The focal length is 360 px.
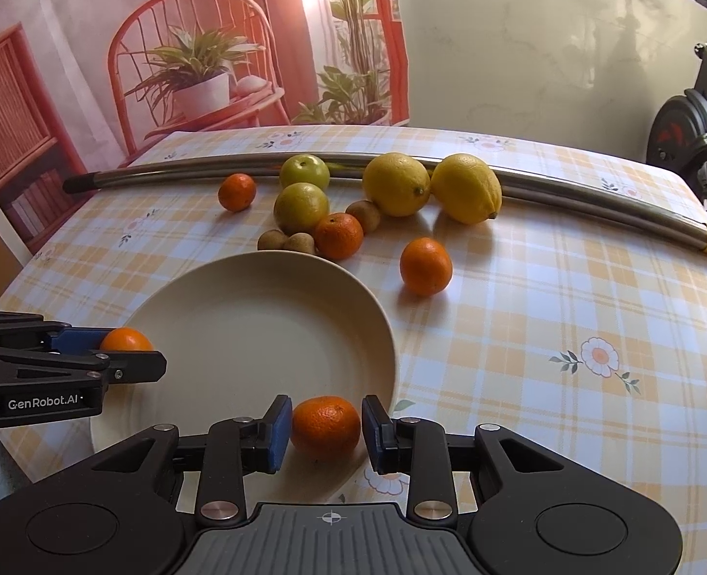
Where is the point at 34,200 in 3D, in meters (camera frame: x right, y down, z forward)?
(-0.660, -0.205, 0.526)

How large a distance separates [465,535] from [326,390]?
0.530 feet

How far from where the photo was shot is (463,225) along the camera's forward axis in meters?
0.30

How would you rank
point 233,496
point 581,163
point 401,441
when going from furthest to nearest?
point 581,163
point 401,441
point 233,496

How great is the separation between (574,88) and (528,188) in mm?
1191

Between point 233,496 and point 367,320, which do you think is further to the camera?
point 367,320

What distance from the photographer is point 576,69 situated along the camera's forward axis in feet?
3.19

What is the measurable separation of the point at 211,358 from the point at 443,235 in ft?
0.67

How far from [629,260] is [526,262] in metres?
0.11

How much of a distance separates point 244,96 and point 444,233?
732mm

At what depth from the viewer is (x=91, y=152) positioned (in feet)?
1.93

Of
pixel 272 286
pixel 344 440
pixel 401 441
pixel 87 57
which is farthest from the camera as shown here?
pixel 87 57

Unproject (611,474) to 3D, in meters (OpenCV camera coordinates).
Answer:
(0.150, 0.100, 0.146)

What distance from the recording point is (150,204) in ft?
1.34

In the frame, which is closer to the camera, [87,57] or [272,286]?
[272,286]

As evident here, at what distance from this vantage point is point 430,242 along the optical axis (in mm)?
244

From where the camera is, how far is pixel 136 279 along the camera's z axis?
1.004ft

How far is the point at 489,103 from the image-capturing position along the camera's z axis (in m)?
1.20

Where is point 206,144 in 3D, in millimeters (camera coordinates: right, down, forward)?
(-234, -238, 527)

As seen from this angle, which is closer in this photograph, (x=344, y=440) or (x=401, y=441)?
(x=401, y=441)

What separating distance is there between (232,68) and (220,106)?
0.10 metres

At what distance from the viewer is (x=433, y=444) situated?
81 mm

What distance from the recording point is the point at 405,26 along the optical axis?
1.01 metres
